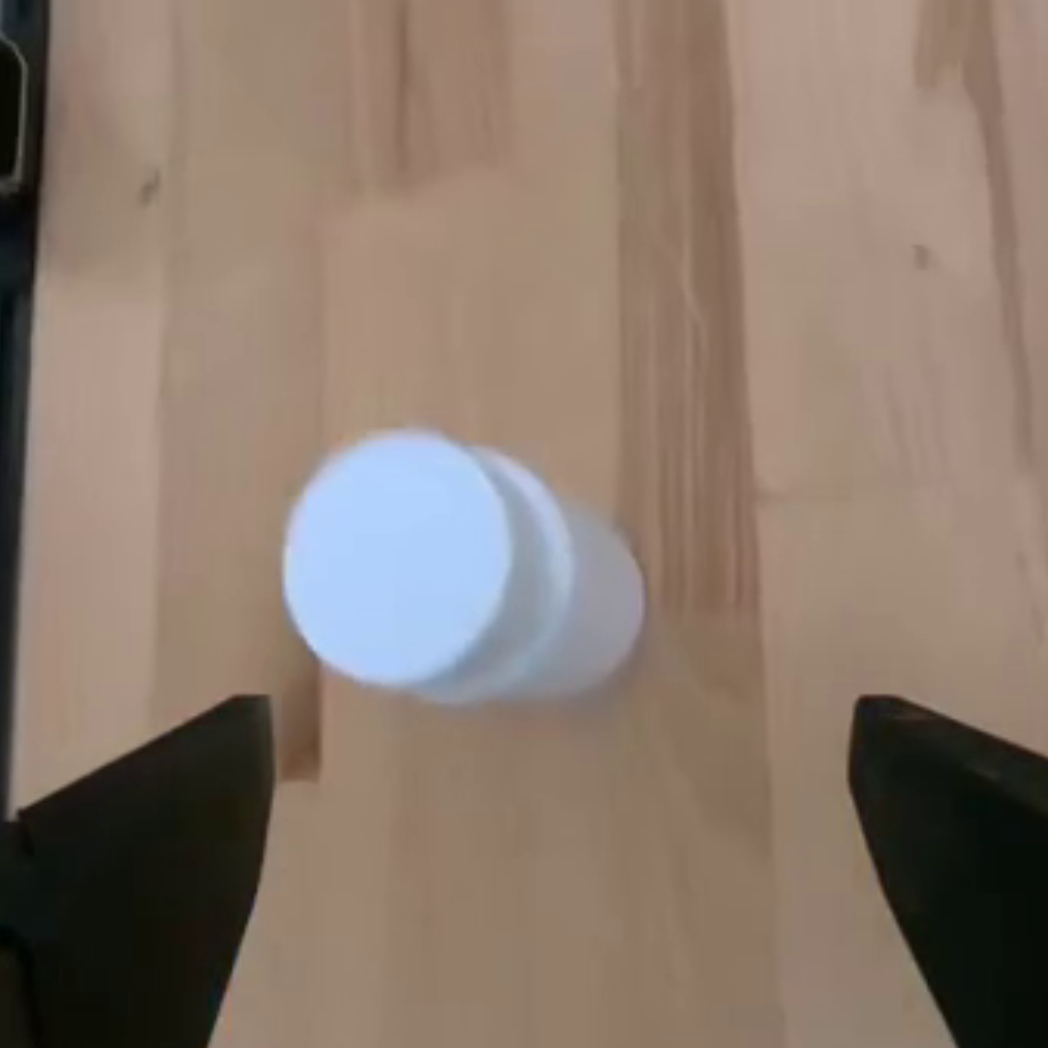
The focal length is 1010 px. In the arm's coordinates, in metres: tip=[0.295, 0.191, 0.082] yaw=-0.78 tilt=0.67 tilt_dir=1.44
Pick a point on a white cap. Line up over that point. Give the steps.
White cap: pixel (404, 559)
Going straight down, the gripper lands at: (716, 726)
Error right in the image: about -0.025 m
Error up in the image: about 0.023 m
Image right, in the arm's axes = (cos(yaw), sin(yaw)) = (cos(-0.78), sin(-0.78)) = (0.711, -0.703)
Image up, in the arm's axes = (-sin(yaw), cos(yaw)) = (0.703, 0.711)
Move = error right * image right + error up * image up = -0.025 * (0.711, -0.703) + 0.023 * (0.703, 0.711) = (-0.002, 0.034) m
Target = tip + move = (0.295, 0.191) + (-0.002, 0.034) = (0.293, 0.225) m
Distance to move = sqrt((-0.002)^2 + 0.034^2) = 0.034 m
Already lined up (within 0.02 m)? 0.034 >= 0.02, so no
